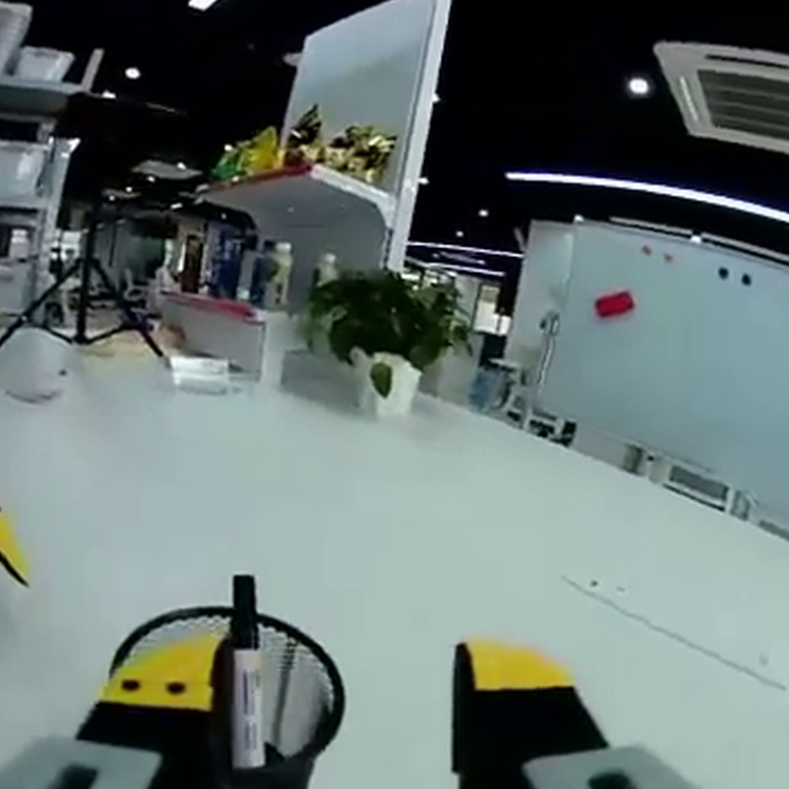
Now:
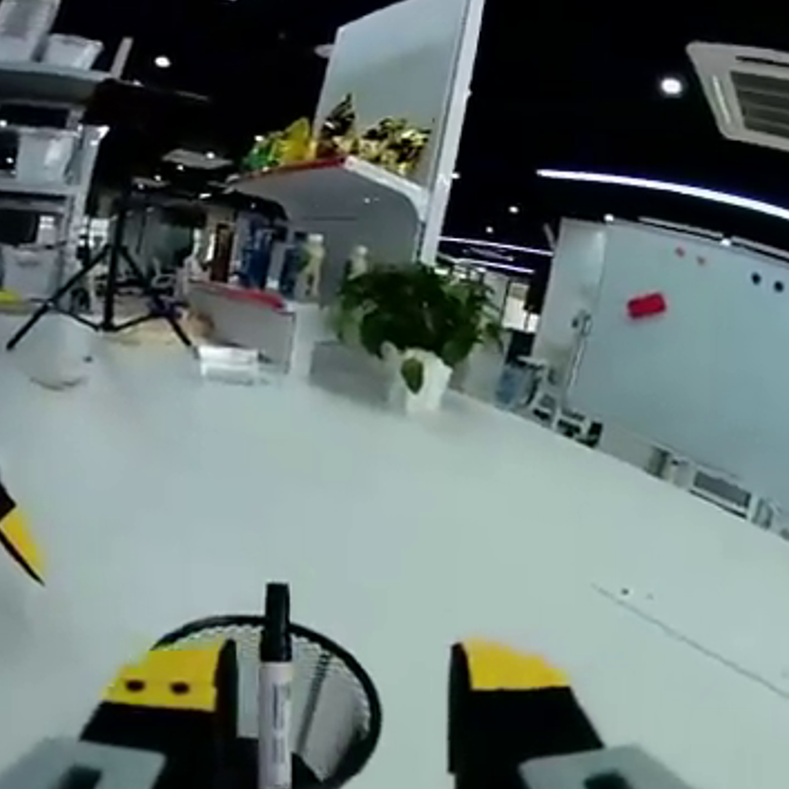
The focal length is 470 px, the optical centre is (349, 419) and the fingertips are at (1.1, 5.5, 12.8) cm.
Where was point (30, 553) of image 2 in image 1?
[14, 556]
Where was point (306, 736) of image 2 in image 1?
[279, 724]
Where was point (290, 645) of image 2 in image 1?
[258, 634]
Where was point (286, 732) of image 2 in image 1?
[258, 718]
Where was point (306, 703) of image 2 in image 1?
[277, 692]
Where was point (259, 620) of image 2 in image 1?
[227, 611]
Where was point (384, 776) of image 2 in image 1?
[358, 763]
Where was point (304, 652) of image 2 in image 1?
[272, 641]
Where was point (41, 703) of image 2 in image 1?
[30, 701]
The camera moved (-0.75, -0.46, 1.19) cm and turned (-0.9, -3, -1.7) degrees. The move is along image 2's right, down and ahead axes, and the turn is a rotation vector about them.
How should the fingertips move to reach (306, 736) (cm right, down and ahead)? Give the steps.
In image 1: (279, 724)
Lens distortion: too large to triangulate
Depth by eye ≈ 18.8 cm
Right of the camera ≈ -2.1 cm
Down from the camera ≈ 15.2 cm
From the fingertips = (right, down, depth) - fingertips = (-2.1, 15.2, 18.8) - (1.1, 5.5, 12.8) = (-3.2, 9.7, 6.0) cm
If I closed now, would that point be between the fingertips? no
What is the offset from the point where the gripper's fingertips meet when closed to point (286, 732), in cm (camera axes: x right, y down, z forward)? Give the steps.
In image 1: (258, 718)
Lens distortion: too large to triangulate
Depth by eye ≈ 15.5 cm
Right of the camera ≈ -2.5 cm
Down from the camera ≈ 12.4 cm
From the fingertips = (right, down, depth) - fingertips = (-2.5, 12.4, 15.5) - (1.1, 5.5, 12.8) = (-3.6, 6.9, 2.7) cm
If I closed now, would that point be between the fingertips? no
